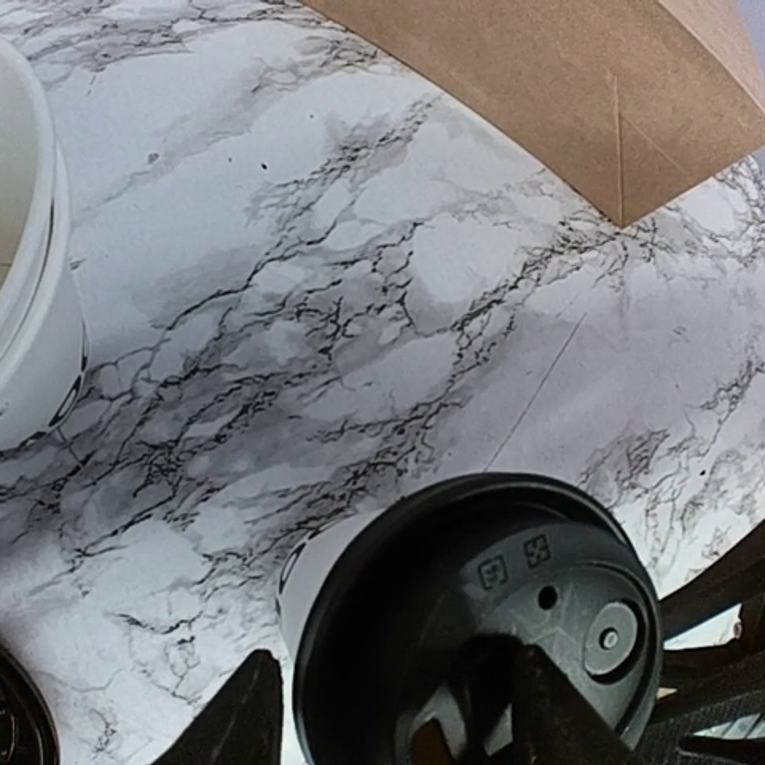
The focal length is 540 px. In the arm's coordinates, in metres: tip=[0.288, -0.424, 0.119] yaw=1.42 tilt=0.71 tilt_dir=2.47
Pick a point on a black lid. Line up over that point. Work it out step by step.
Black lid: at (485, 566)
Spot straight below the gripper: (395, 673)
Offset right in the picture ≈ 0.011 m
Offset up in the picture ≈ 0.022 m
Picture right, in the arm's axes = (cos(yaw), sin(yaw)) = (cos(1.42), sin(1.42)) = (0.150, 0.989)
Picture up, in the arm's axes = (-sin(yaw), cos(yaw)) = (-0.989, 0.150)
Move = offset right × picture right + offset up × picture up = 0.011 × (0.150, 0.989) + 0.022 × (-0.989, 0.150) = (-0.020, 0.014) m
New position = tip + move = (0.288, -0.424) + (-0.020, 0.014) = (0.268, -0.410) m
Length of the move = √((-0.020)² + 0.014²) = 0.024 m
Already lined up (within 0.02 m)? 0.024 ≥ 0.02, so no
